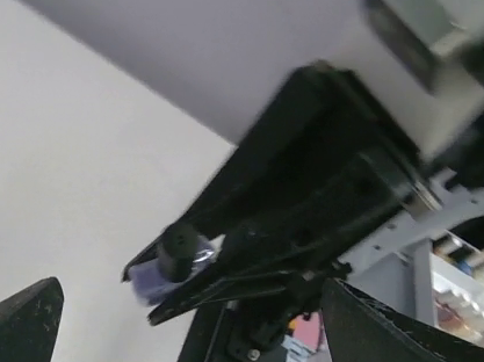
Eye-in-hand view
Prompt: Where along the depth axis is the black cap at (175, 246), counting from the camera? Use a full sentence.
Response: The estimated depth of the black cap at (175, 246) from the camera is 0.191 m.

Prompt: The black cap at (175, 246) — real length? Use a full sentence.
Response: At its longest, the black cap at (175, 246) measures roughly 0.025 m.

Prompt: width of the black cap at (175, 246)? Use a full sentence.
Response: The real-world width of the black cap at (175, 246) is close to 0.017 m.

